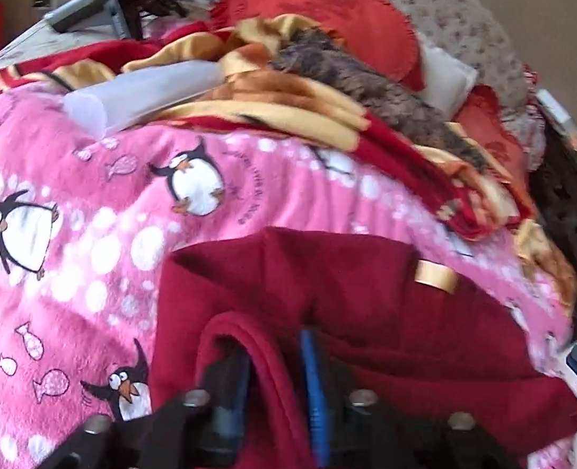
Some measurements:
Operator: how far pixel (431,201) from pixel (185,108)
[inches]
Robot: 10 inches
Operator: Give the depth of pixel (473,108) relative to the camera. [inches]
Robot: 30 inches
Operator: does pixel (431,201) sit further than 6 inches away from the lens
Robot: yes
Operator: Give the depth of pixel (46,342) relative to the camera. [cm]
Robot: 12 centimetres
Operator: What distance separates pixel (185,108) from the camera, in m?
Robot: 0.22 metres
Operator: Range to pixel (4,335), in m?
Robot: 0.11 metres
